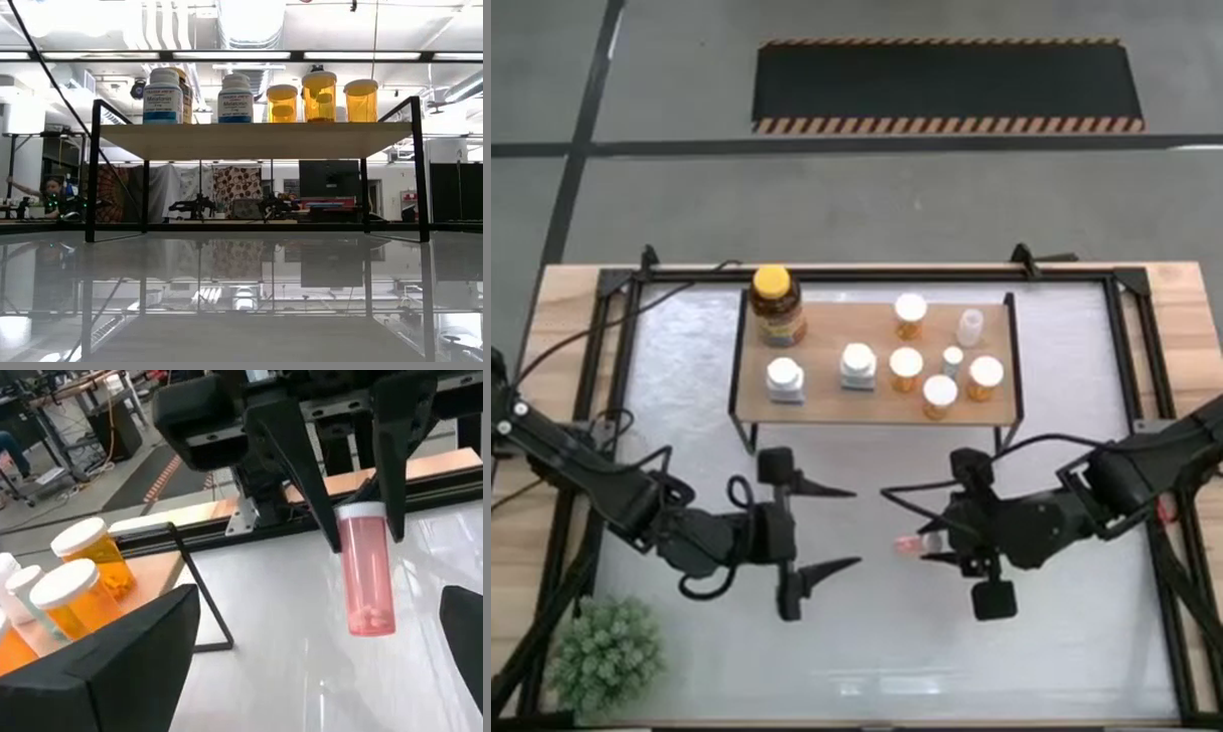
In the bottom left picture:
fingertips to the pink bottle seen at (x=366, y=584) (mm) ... 77
